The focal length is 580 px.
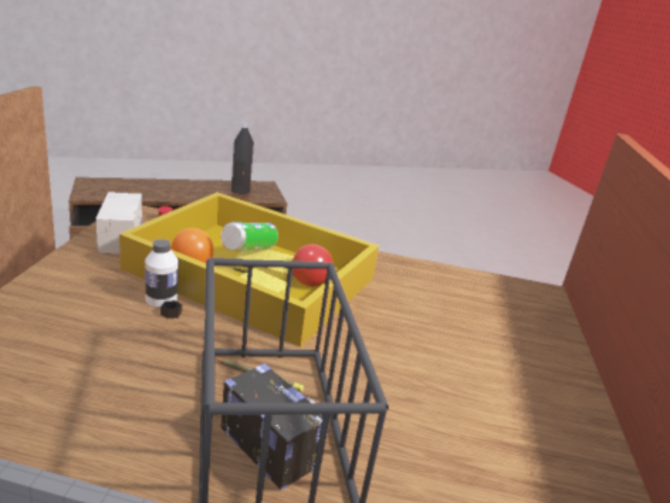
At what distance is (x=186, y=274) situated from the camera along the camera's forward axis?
39.60 inches

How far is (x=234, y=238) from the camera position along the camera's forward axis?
3.449 feet

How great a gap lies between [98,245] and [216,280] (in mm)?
308

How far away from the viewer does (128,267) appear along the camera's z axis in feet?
3.513

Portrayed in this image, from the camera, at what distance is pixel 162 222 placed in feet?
3.718

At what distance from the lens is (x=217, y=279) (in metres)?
0.975

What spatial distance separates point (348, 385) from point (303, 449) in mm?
207

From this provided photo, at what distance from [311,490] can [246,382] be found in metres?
0.162

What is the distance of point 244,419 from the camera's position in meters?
0.705

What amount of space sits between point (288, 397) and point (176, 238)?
1.571 feet

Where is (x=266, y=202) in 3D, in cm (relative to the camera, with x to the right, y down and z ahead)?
(-30.6, -21.5, 253.9)

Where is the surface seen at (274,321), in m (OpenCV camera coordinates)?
(-0.100, 0.116, 0.949)

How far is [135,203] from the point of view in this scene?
3.872ft

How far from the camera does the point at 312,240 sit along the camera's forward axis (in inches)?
47.63

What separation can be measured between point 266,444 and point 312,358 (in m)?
0.344

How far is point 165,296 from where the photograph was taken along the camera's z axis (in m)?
0.980

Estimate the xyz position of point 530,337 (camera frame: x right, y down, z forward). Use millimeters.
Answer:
(348, 155, 1074)
